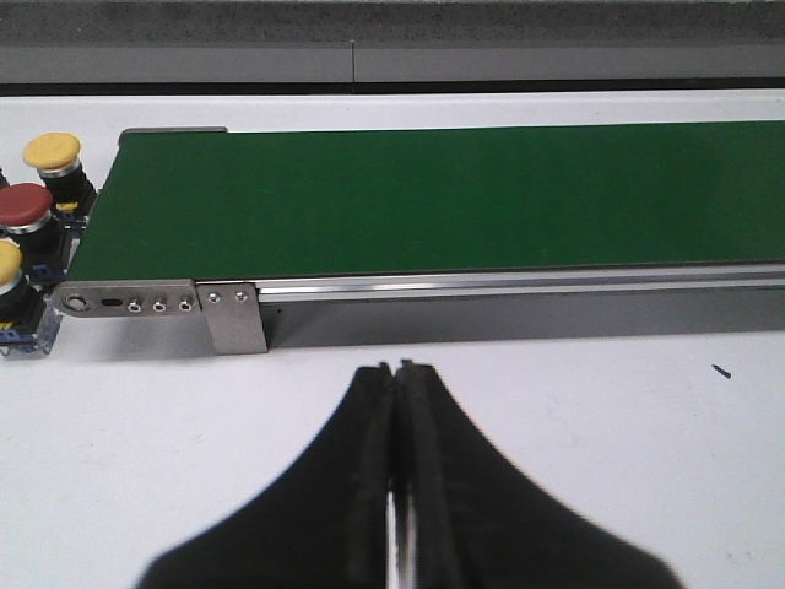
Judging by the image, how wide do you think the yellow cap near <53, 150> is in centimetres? 3.6 centimeters
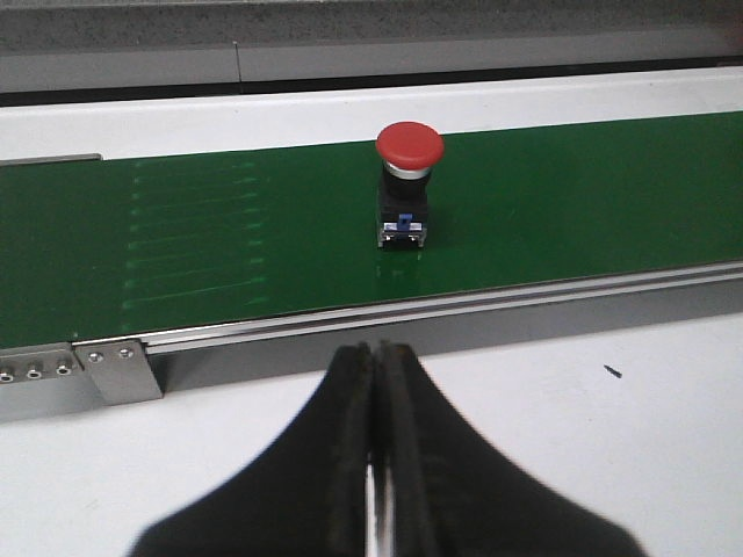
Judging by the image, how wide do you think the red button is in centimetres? 3.6 centimeters
